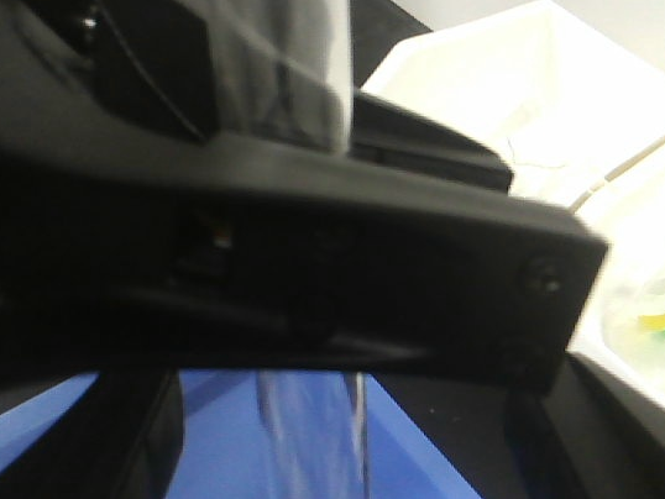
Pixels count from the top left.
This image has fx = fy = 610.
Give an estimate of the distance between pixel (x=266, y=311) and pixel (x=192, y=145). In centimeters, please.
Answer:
About 1.8 cm apart.
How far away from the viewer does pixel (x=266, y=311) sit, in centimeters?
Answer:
That's 6.3 cm.
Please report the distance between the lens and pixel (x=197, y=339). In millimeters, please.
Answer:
Somewhere near 63 mm.
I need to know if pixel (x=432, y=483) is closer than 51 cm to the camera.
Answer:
Yep
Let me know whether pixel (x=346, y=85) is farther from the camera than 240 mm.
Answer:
Nope
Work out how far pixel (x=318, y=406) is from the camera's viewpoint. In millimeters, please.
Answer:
That's 122 mm.
